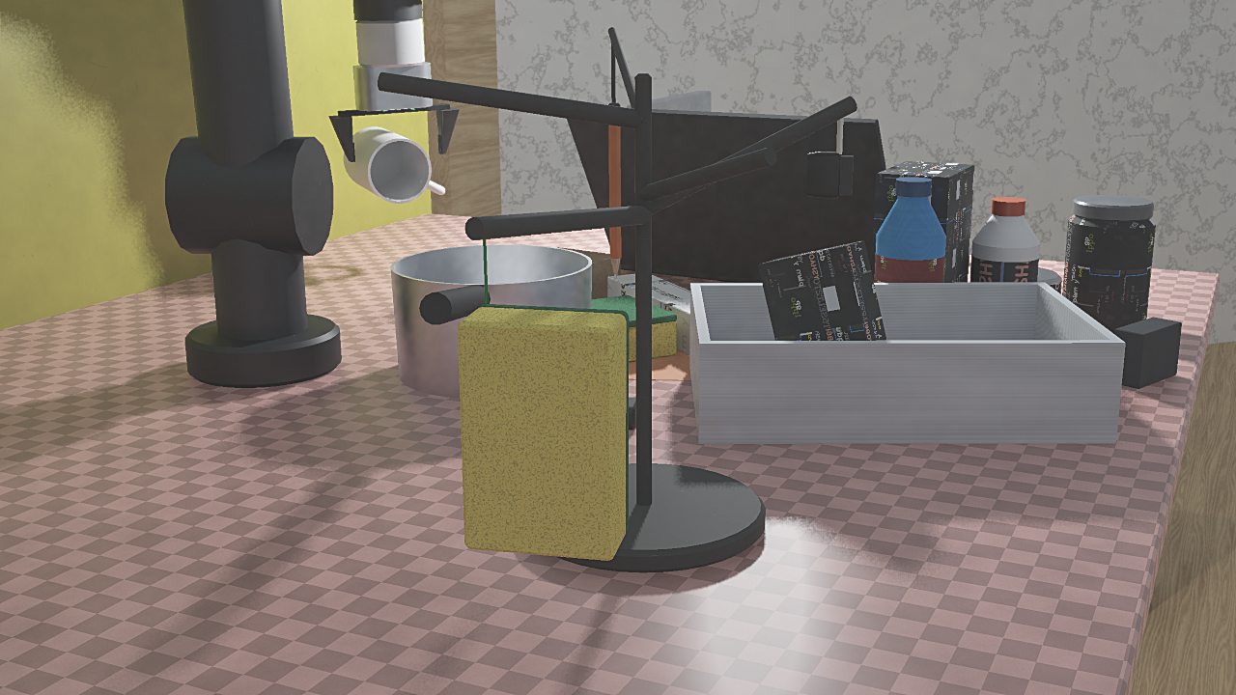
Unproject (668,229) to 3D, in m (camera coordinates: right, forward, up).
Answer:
(0.056, 1.498, 0.131)

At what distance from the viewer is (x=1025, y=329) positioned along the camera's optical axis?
1150 millimetres

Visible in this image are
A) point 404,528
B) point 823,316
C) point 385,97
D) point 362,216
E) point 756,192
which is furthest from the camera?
point 362,216

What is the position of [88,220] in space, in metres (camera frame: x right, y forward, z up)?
(-0.551, 1.408, 0.132)

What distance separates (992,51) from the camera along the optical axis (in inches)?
167.73

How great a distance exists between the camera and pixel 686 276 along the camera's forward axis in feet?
5.04

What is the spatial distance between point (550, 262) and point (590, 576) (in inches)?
19.58

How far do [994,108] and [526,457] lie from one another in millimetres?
3965

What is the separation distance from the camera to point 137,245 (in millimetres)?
1474

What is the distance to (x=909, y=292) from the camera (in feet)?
3.75

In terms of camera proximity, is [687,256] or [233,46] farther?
[687,256]

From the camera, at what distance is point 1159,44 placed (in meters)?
4.47

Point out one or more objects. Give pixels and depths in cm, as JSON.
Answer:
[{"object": "mug", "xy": [390, 166], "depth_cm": 160.3}]

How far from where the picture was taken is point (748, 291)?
45.12 inches

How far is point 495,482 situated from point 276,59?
1.919ft

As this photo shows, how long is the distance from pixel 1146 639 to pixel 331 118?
1987mm

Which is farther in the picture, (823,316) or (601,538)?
(823,316)

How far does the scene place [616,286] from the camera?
1337 mm
